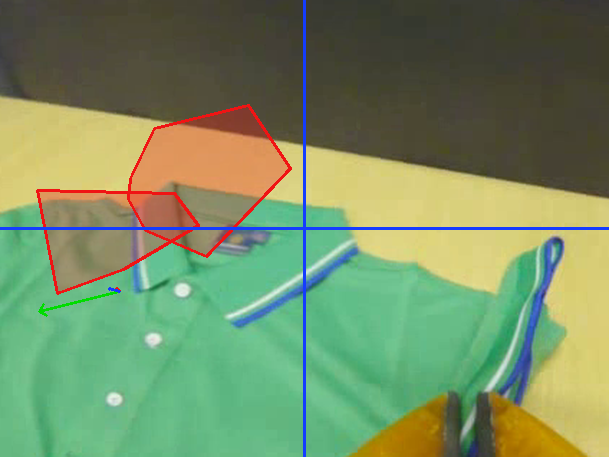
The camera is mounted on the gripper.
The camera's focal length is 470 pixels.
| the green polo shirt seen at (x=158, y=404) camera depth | 22.4 cm |
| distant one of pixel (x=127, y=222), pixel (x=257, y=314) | Pixel (x=127, y=222) |
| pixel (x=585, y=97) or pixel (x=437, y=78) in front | Pixel (x=585, y=97) |
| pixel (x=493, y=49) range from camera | 29.4 cm |
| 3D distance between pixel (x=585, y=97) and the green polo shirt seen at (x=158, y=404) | 37.4 cm |
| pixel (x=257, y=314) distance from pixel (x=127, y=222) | 15.1 cm |
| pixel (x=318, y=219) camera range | 34.4 cm |
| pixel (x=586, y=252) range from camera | 29.9 cm |
